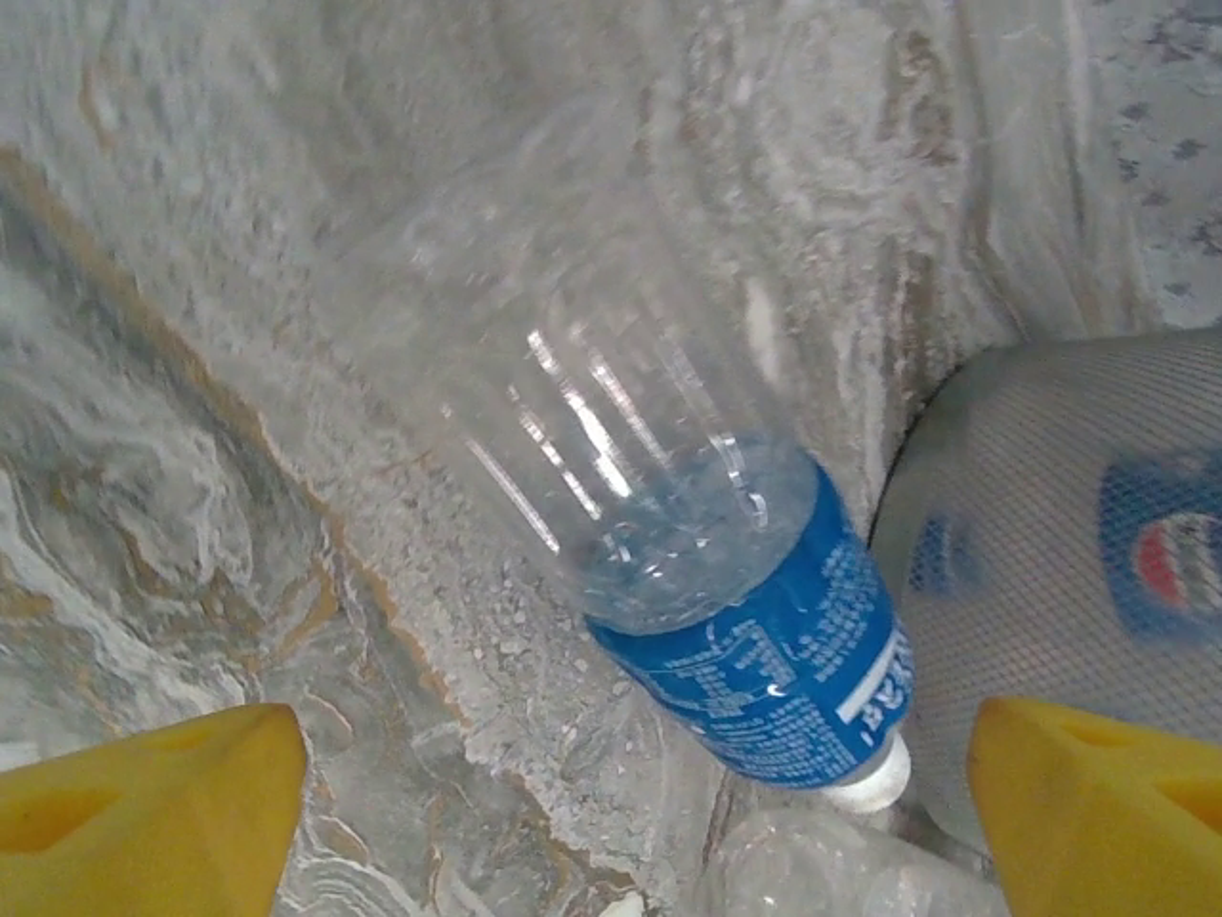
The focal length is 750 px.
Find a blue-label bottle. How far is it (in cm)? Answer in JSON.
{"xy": [755, 631], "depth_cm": 15.8}
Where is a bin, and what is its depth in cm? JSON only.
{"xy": [1070, 535], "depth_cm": 21.8}
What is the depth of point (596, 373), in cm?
13.4
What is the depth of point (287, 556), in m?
0.153
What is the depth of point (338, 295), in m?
0.155
